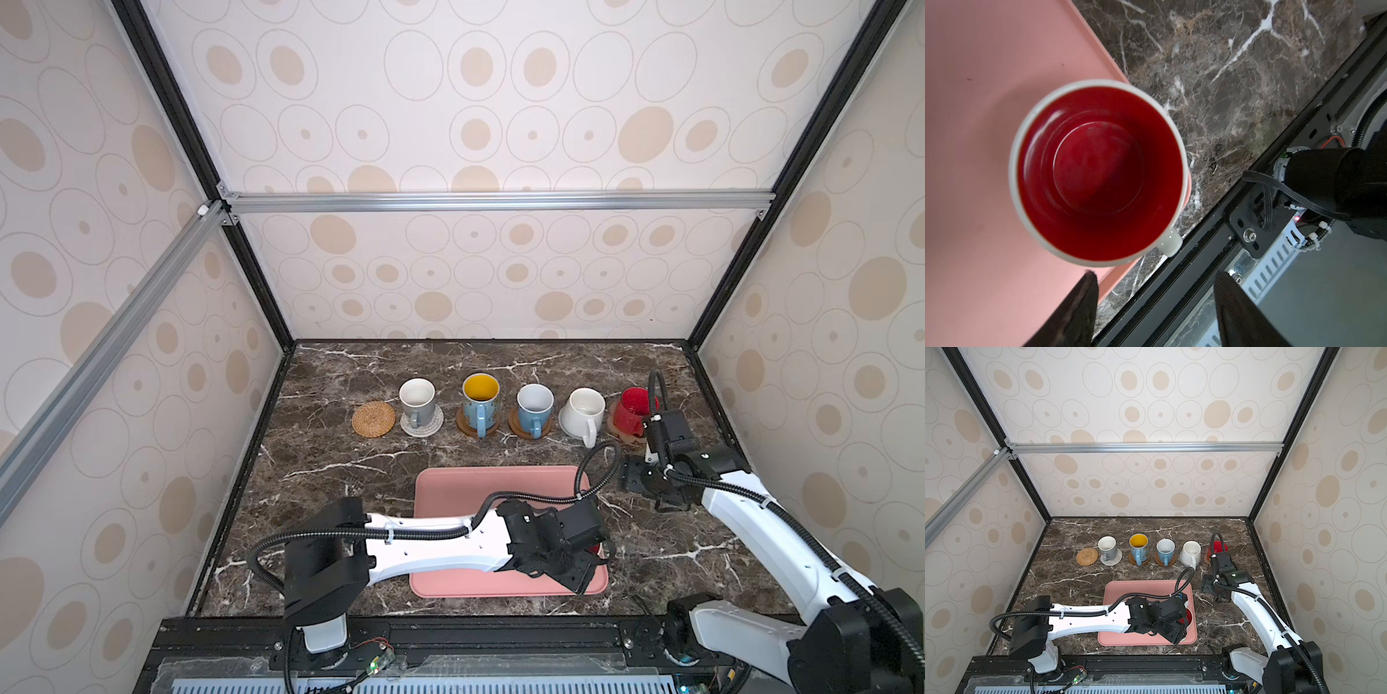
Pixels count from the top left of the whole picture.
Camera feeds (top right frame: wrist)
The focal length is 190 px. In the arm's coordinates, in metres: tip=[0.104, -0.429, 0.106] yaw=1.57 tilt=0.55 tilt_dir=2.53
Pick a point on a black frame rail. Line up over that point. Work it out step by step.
Black frame rail: pixel (1211, 255)
Going straight down, the gripper lands at: (1121, 231)
Error right in the picture: about 0.100 m
Error up in the picture: about -0.036 m
Picture right, in the arm's axes = (cos(yaw), sin(yaw)) = (cos(1.57), sin(1.57)) = (0.001, 1.000)
Picture up, in the arm's axes = (-sin(yaw), cos(yaw)) = (-1.000, 0.001)
Move = error right * picture right + error up * picture up = 0.100 * (0.001, 1.000) + (-0.036) * (-1.000, 0.001) = (0.036, 0.100) m
Target = tip + move = (0.104, -0.429) + (0.036, 0.100) = (0.140, -0.329) m
Distance to move = sqrt(0.036^2 + 0.100^2) = 0.106 m
Lined up before moving (within 0.02 m)? 0.106 >= 0.02, so no
